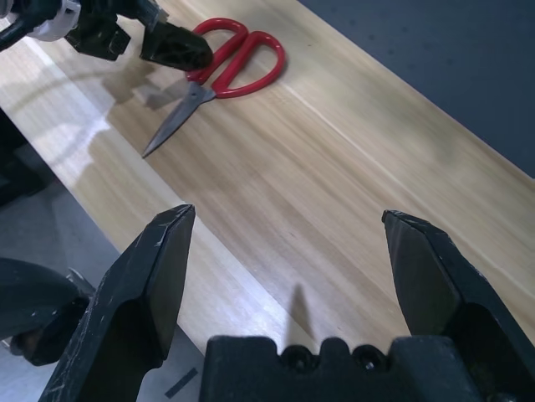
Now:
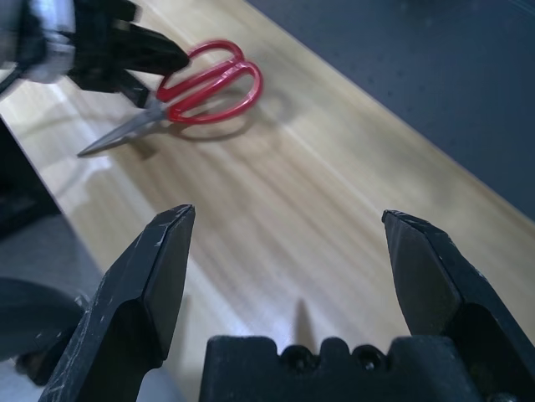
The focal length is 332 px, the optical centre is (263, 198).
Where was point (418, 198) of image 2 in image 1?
[422, 155]
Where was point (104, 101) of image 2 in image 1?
[91, 62]
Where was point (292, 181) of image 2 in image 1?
[299, 142]
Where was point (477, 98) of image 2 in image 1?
[482, 53]
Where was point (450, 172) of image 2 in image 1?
[450, 130]
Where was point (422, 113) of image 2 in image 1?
[424, 71]
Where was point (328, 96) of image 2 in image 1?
[328, 56]
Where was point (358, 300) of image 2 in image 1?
[371, 255]
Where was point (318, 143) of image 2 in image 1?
[321, 104]
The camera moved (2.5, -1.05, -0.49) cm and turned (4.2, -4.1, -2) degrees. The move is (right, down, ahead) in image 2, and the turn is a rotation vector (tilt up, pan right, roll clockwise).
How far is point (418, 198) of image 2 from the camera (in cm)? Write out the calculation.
In image 1: (422, 155)
Lens distortion: small
Corrected for the turn = (422, 155) rotated by (-4.2, 4.1, 2) degrees = (452, 185)
Disparity in x = 452 - 418 = 34 px
Pixels from centre = 452 - 263 = 189 px
Depth = (focal length · move right - pixels from centre · move ahead) / disparity = (332 · 2.5 - 189 · (-0.49)) / 34 = (830 - (-92.61)) / 34 = 922.61 / 34 = 27.1 cm
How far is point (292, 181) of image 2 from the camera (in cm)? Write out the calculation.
In image 1: (299, 142)
Lens distortion: small
Corrected for the turn = (299, 142) rotated by (-4.2, 4.1, 2) degrees = (324, 168)
Disparity in x = 324 - 292 = 32 px
Pixels from centre = 324 - 263 = 61 px
Depth = (focal length · move right - pixels from centre · move ahead) / disparity = (332 · 2.5 - 61 · (-0.49)) / 32 = (830 - (-29.89)) / 32 = 859.89 / 32 = 26.9 cm
